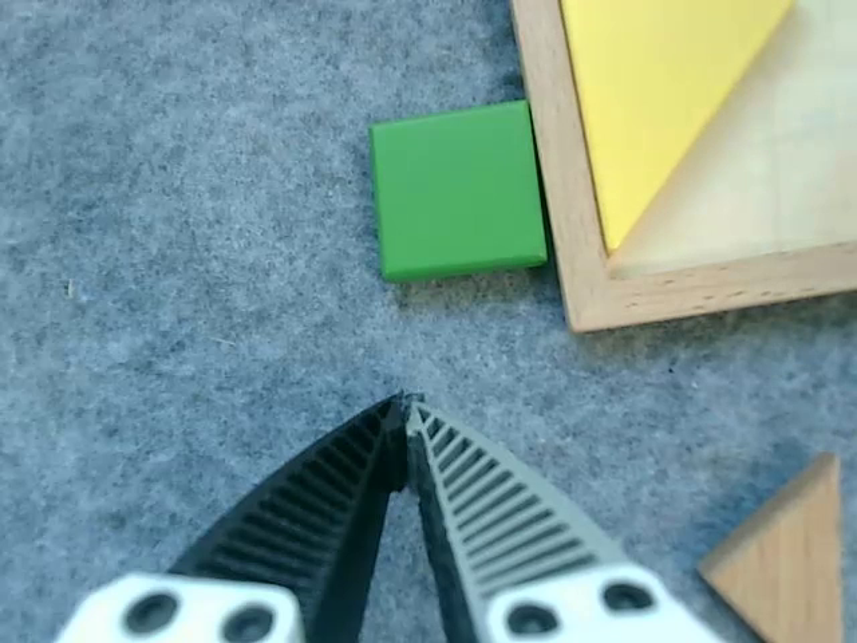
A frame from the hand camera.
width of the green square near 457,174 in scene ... 0.033 m
